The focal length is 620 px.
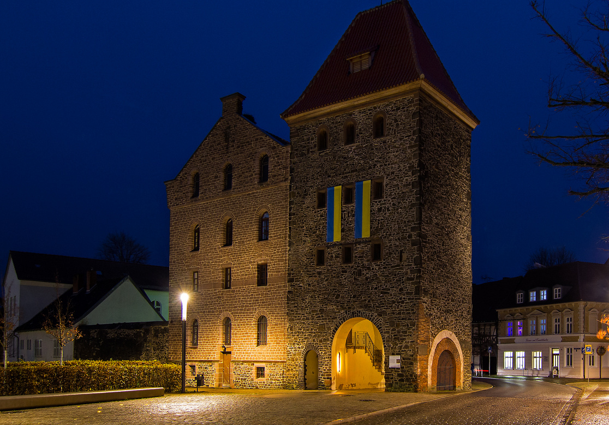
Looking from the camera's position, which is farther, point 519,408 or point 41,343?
point 41,343

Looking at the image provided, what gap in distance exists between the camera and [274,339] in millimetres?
29727

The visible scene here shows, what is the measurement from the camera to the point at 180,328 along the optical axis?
112 feet

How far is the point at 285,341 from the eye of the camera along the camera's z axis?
29.3m

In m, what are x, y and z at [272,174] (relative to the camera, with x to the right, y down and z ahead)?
(-1.57, -1.87, 31.24)

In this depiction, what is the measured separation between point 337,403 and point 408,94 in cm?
1377

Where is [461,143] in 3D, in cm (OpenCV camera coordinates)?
(769, -336, 3007)

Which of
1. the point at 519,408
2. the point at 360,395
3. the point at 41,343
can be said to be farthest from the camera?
the point at 41,343

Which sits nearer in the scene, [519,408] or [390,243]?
[519,408]

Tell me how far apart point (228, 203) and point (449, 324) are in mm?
13064

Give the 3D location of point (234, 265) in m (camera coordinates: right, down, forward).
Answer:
(-3.59, 2.73, 32.32)

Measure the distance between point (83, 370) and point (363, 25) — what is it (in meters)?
21.6

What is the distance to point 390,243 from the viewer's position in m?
26.4

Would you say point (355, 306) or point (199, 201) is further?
point (199, 201)

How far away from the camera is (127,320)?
169 feet

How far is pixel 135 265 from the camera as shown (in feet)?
216

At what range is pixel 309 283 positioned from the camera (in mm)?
28774

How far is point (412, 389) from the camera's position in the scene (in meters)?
24.6

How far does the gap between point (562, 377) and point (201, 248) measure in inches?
1119

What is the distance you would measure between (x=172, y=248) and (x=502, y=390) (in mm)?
19569

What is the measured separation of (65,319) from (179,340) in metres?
15.9

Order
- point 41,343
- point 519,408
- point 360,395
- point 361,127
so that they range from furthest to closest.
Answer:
point 41,343 > point 361,127 > point 360,395 > point 519,408

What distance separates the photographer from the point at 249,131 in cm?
3259
